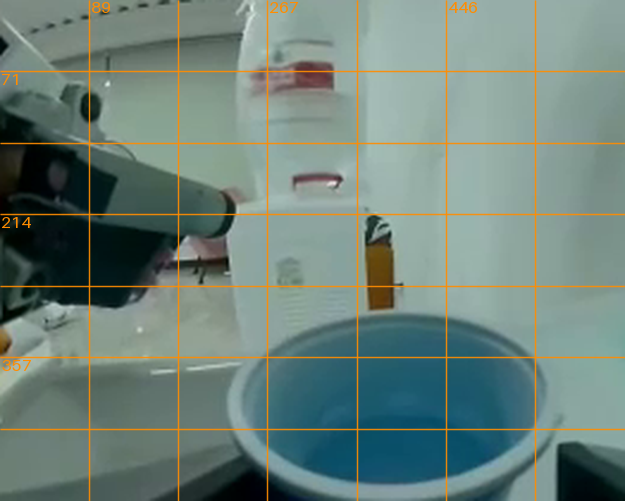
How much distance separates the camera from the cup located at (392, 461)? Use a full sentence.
The cup located at (392, 461) is at a depth of 0.3 ft.
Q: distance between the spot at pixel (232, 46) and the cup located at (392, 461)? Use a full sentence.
Measured in 3D, the distance from the spot at pixel (232, 46) to the cup located at (392, 461) is 15.4 ft.
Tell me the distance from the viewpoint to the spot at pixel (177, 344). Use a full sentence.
The distance from the camera to the spot at pixel (177, 344) comes out to 8.0 ft.
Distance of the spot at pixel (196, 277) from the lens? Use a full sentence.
The photo places the spot at pixel (196, 277) at a depth of 12.6 ft.
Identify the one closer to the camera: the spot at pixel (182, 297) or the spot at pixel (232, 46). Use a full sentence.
Out of the spot at pixel (182, 297) and the spot at pixel (232, 46), closest to the camera is the spot at pixel (182, 297).
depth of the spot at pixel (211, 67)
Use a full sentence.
From the lens, the spot at pixel (211, 67) is about 13.3 ft away.
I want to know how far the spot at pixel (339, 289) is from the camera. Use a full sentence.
The spot at pixel (339, 289) sits 2.4 ft from the camera.
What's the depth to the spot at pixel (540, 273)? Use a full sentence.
Measured from the camera, the spot at pixel (540, 273) is 1.7 ft away.
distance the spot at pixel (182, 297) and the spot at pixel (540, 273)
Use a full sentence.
The vector from the spot at pixel (182, 297) to the spot at pixel (540, 273) has a length of 10.7 ft.
